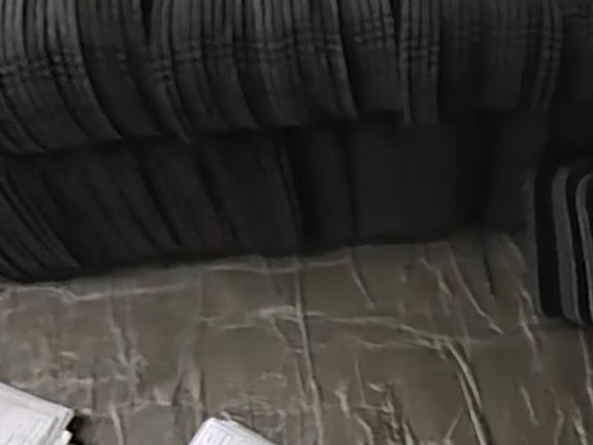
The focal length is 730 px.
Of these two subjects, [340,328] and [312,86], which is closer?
[312,86]

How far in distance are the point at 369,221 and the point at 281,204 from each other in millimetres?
54

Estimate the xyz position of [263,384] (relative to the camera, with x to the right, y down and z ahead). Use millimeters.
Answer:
(-18, 94, 432)

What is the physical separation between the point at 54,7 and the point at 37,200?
115 mm

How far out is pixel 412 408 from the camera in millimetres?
409

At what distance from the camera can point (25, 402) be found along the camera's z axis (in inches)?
16.93

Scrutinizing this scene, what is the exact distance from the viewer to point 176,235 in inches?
18.18

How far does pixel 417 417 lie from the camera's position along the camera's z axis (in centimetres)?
40.6

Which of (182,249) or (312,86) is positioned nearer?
(312,86)

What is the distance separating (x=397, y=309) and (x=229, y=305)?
0.104m

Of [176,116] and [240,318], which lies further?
[240,318]

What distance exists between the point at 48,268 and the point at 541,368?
0.978 ft

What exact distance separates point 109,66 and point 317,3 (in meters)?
0.099

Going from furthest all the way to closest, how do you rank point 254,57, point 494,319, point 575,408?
point 494,319
point 575,408
point 254,57

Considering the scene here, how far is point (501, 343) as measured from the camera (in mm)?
425

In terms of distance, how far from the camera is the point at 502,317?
0.435 meters

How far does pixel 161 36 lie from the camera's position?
0.357m

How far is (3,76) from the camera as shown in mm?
360

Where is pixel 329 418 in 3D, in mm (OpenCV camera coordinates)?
(19, 112, 415)

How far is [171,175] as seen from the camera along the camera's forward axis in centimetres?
42.3

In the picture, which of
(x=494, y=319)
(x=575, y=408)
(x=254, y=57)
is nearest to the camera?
(x=254, y=57)

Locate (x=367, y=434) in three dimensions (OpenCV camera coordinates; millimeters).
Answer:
(40, 119, 406)

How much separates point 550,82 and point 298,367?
21.5 centimetres
